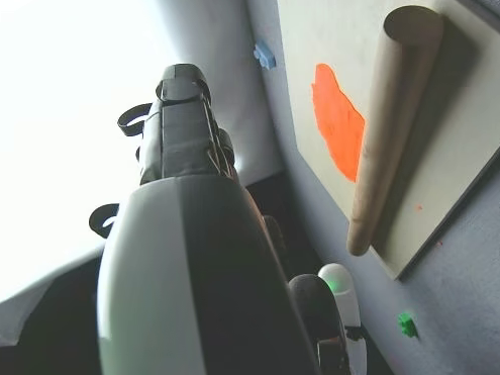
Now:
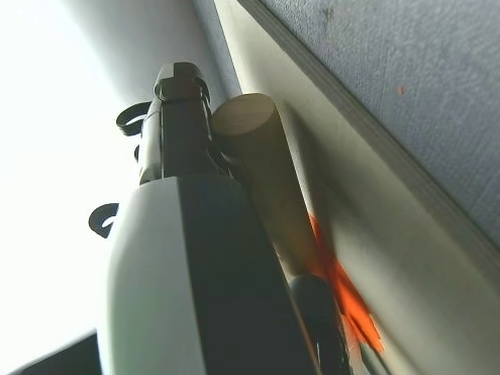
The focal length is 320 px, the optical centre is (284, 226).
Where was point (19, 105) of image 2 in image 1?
[82, 2]
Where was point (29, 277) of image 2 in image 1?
[69, 177]
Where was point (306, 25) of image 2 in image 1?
out of view
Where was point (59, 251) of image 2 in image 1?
[97, 151]
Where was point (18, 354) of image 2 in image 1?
[50, 261]
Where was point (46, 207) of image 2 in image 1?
[92, 105]
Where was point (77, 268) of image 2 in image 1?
[110, 172]
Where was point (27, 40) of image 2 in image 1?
out of view
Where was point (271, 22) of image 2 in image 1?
out of view
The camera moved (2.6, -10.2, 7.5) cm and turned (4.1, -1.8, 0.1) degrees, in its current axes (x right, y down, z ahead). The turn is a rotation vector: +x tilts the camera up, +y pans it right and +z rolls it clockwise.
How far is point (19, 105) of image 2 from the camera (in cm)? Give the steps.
Same point in image 1: (82, 2)
Lens distortion: too large to triangulate
Depth by eye ~ 25.4 cm
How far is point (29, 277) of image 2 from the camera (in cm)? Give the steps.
Same point in image 1: (69, 177)
Lens distortion: too large to triangulate
Depth by eye ~ 39.2 cm
